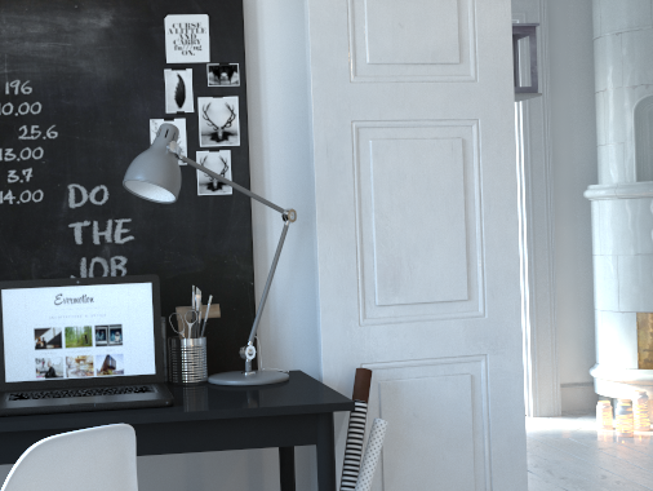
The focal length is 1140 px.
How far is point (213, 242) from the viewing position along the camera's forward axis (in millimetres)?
3419

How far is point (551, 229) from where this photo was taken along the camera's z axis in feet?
22.7

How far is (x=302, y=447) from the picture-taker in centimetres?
355

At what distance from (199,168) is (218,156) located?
1.14 feet

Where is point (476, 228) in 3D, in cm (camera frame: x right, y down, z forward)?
(45, -5, 357)

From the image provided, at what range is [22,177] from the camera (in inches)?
130

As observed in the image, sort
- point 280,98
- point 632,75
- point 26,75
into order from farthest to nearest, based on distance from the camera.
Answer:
1. point 632,75
2. point 280,98
3. point 26,75

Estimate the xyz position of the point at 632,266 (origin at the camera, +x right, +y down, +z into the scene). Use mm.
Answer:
(1674, 118, 6538)

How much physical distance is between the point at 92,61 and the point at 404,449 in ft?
4.87

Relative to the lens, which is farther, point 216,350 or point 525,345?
point 525,345

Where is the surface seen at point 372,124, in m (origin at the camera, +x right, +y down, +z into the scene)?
(0.13, -0.36, 3.44)

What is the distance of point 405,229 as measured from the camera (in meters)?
3.47

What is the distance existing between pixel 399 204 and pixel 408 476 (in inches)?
32.1

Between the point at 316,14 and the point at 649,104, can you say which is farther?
the point at 649,104

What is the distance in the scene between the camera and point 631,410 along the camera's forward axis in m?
6.24

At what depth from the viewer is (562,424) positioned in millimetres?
6648

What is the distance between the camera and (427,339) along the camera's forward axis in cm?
350

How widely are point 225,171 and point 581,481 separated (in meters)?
2.64

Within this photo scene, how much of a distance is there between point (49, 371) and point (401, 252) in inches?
44.0

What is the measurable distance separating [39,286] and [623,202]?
4310 millimetres

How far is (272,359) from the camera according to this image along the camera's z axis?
11.6 feet

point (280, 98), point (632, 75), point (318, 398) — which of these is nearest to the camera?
point (318, 398)

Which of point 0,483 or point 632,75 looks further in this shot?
point 632,75
